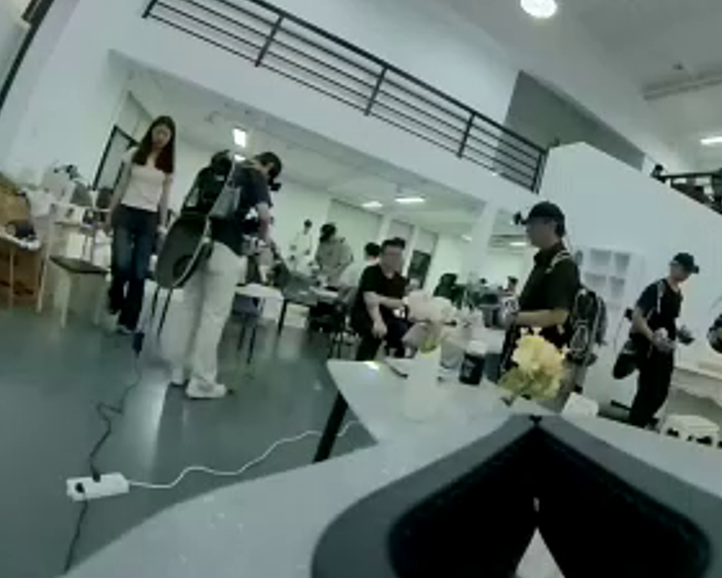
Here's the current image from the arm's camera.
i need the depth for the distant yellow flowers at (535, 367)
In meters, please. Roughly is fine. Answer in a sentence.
From the viewpoint of this photo, the distant yellow flowers at (535, 367) is 0.8 m away.

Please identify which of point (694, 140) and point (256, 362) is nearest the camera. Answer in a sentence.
Of point (694, 140) and point (256, 362), nearest the camera position is point (256, 362).

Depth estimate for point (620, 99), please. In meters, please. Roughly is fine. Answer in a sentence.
Point (620, 99) has a depth from the camera of 5.9 m.

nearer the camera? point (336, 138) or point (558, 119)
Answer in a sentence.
Of point (336, 138) and point (558, 119), the shallower in depth is point (336, 138).

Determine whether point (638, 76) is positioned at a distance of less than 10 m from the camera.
Yep.

